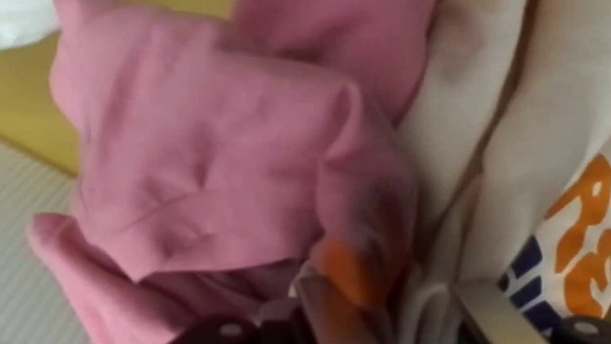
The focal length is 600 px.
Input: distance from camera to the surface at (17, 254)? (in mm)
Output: I'd say 326 millimetres.
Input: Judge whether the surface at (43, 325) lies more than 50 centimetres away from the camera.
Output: No
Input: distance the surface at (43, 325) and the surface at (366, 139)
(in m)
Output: About 0.241 metres.
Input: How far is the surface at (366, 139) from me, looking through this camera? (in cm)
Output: Estimated at 13.1 centimetres.
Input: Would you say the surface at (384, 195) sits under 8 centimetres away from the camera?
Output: No
